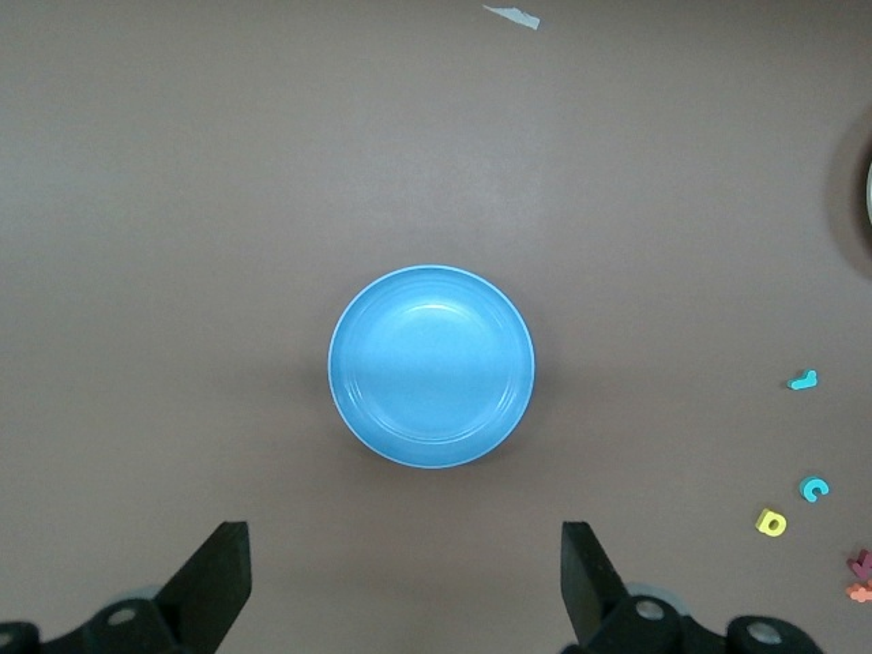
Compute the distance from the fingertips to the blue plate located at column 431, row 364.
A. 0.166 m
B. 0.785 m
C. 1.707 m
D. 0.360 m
D.
